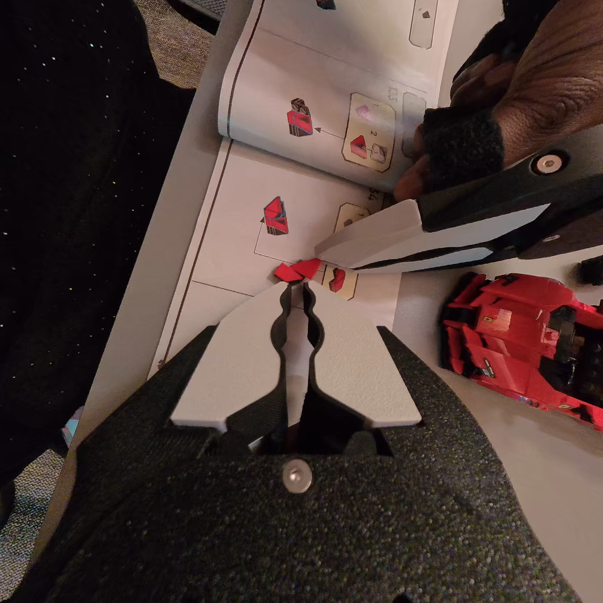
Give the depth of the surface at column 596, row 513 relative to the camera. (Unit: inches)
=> approx. 6.1 inches
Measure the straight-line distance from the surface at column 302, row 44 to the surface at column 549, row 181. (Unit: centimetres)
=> approx. 17.4 centimetres
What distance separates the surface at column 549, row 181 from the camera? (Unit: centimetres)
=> approx. 7.7 centimetres
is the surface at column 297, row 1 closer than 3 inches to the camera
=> no
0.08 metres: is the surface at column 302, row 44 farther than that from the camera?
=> yes
